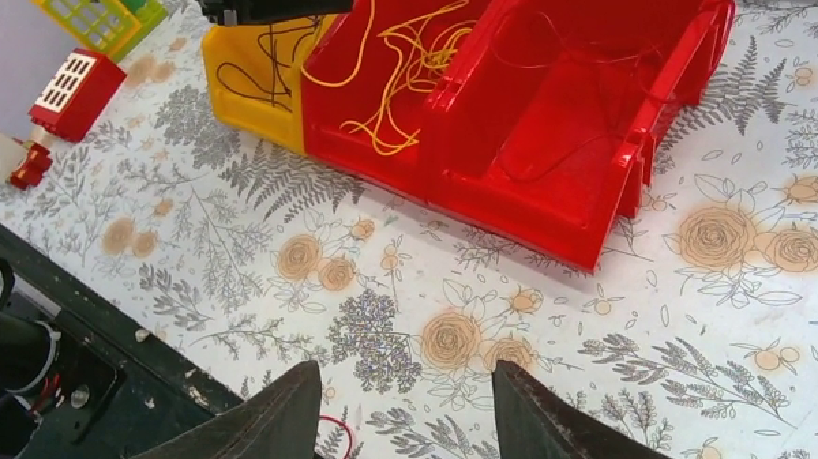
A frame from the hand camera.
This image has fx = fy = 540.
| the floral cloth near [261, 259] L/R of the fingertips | left |
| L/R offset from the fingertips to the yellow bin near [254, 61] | 13.8 centimetres to the left |
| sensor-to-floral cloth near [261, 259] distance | 43.6 centimetres |
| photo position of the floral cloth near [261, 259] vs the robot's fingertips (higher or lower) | higher |
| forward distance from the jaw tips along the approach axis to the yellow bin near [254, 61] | 38.2 centimetres |
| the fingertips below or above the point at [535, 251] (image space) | below |
